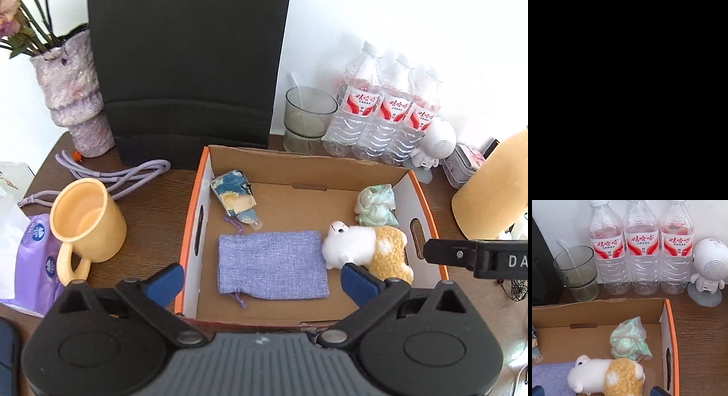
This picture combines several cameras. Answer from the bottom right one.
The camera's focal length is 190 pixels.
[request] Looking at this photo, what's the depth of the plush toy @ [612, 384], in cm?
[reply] 24.2 cm
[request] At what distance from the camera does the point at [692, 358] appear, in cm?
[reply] 31.9 cm
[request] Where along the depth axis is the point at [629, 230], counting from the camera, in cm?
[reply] 31.9 cm
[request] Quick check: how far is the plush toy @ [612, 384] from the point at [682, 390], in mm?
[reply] 123 mm
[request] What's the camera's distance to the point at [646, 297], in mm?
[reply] 425 mm
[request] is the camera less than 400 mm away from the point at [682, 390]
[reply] Yep
